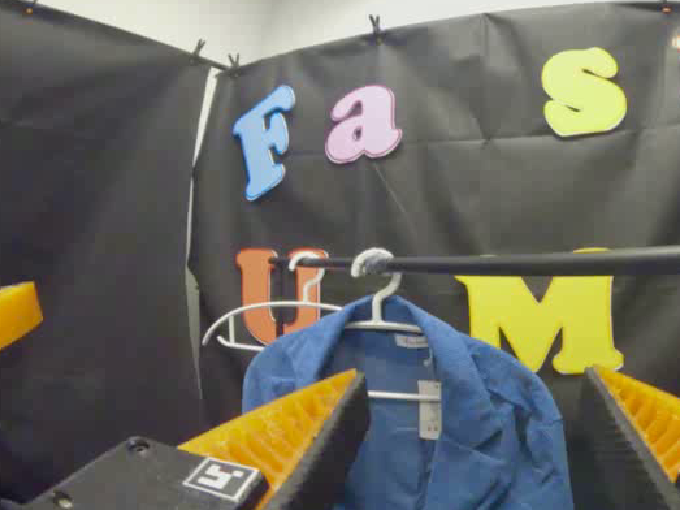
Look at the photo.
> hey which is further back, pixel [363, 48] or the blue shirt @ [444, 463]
pixel [363, 48]
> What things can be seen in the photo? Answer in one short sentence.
There is a blue jacket on a white hanger, another white hanger, a dark rail, colourful letters on a black backdrop, and orange and black gripper fingers.
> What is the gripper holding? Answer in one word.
Nothing
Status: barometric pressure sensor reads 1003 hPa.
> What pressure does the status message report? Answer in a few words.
1003 hPa
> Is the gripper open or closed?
The gripper is open.
